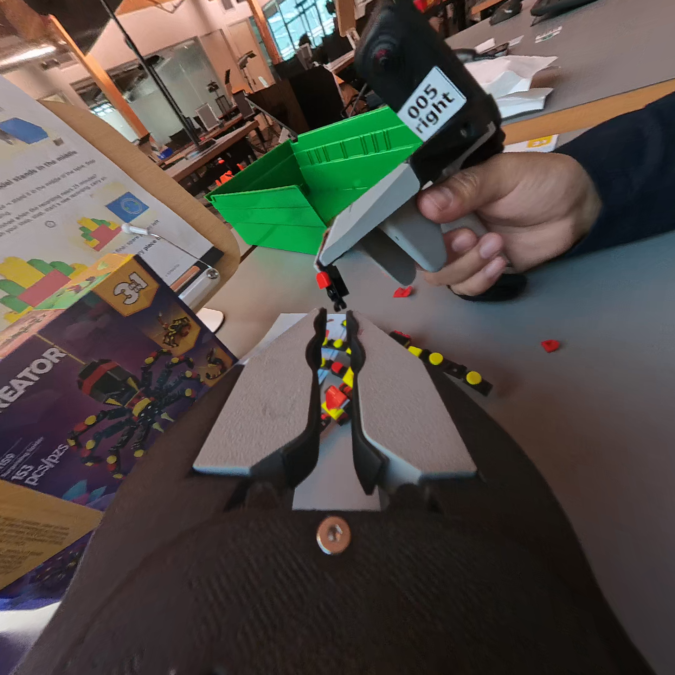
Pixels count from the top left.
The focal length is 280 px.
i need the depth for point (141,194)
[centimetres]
30.7 cm

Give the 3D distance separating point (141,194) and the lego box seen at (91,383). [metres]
0.227 m

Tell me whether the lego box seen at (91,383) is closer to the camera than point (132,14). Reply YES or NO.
YES

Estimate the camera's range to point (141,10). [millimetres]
4761 mm

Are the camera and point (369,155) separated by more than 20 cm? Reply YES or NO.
YES

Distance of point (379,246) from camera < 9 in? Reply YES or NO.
YES

